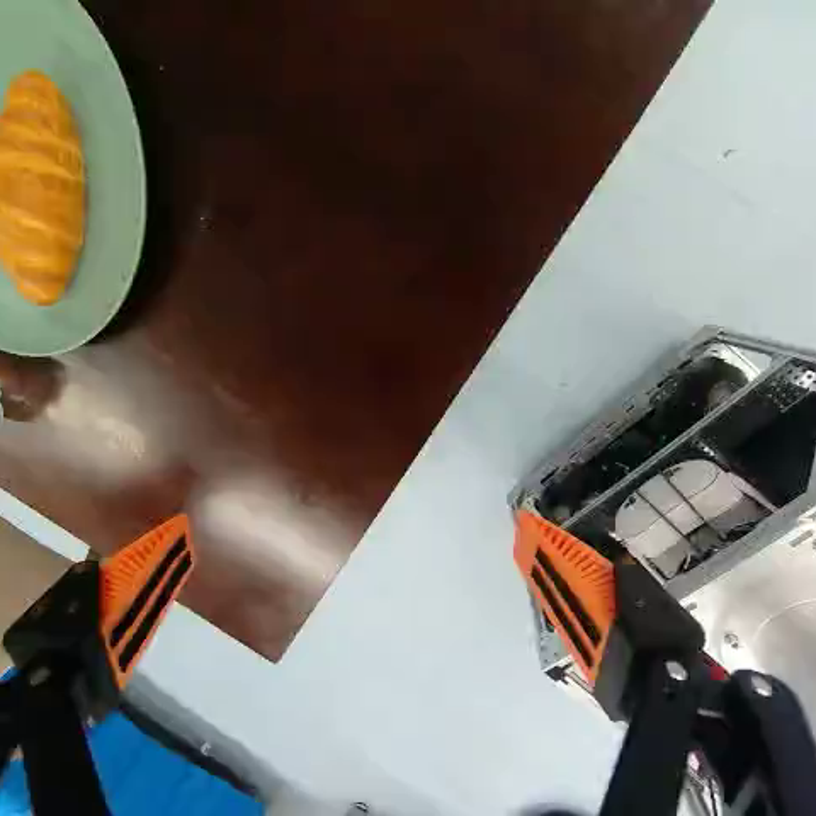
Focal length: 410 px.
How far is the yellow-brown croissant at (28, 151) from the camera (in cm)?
25.2
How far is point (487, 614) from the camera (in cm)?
120.9
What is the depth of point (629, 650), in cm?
10.8
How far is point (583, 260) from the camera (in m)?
0.85
